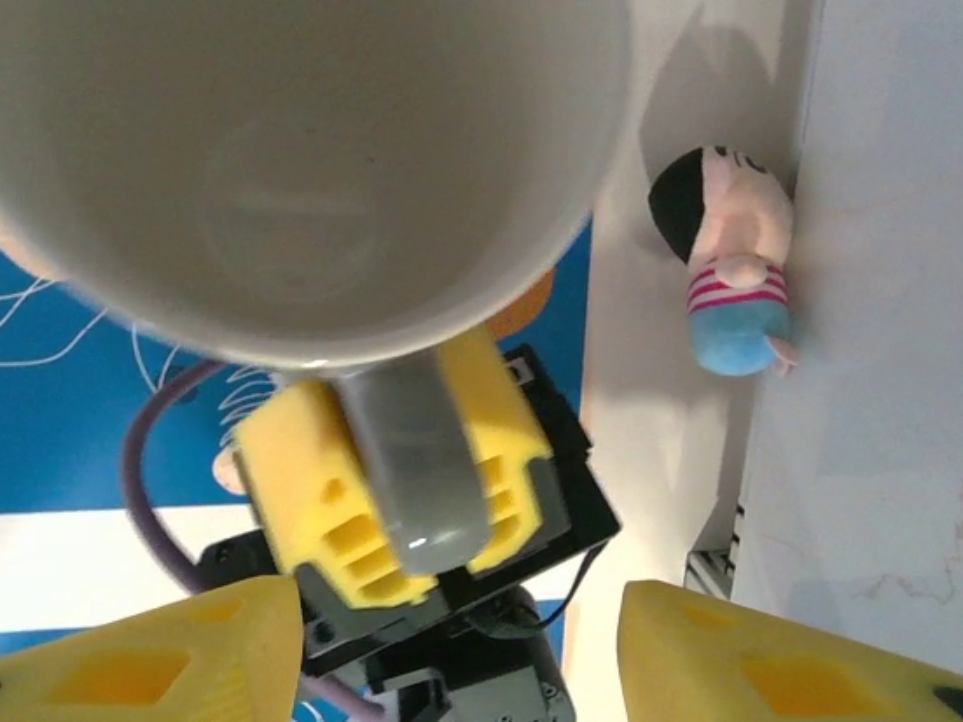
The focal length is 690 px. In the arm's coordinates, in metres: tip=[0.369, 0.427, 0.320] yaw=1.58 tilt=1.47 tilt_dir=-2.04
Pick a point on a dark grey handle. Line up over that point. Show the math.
Dark grey handle: pixel (406, 425)
Going straight down, the gripper lands: right of the picture
Offset right in the picture ≈ -0.004 m
Offset up in the picture ≈ 0.025 m
Picture right, in the arm's axes = (cos(yaw), sin(yaw)) = (cos(1.58), sin(1.58)) = (-0.009, 1.000)
Picture up, in the arm's axes = (-sin(yaw), cos(yaw)) = (-1.000, -0.009)
Move = offset right × picture right + offset up × picture up = -0.004 × (-0.009, 1.000) + 0.025 × (-1.000, -0.009) = (-0.025, -0.004) m
Target = tip + move = (0.369, 0.427) + (-0.025, -0.004) = (0.344, 0.423) m
Distance to move = √((-0.025)² + (-0.004)²) = 0.025 m
Already lined up (within 0.02 m)? 0.025 ≥ 0.02, so no
